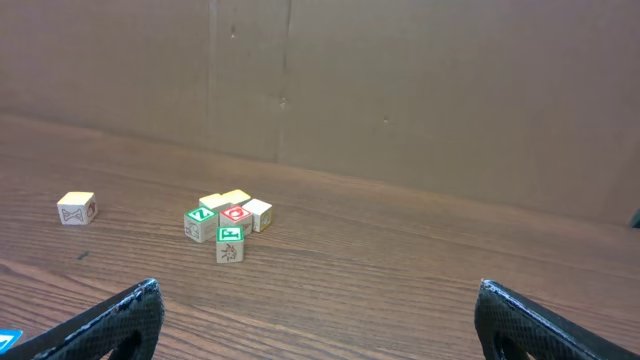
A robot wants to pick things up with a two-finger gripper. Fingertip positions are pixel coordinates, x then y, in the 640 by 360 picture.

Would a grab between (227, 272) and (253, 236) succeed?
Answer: Yes

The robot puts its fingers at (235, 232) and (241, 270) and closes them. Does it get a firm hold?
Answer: No

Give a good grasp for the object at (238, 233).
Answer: [[207, 251], [251, 249]]

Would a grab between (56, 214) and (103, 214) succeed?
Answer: Yes

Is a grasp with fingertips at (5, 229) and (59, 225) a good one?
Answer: No

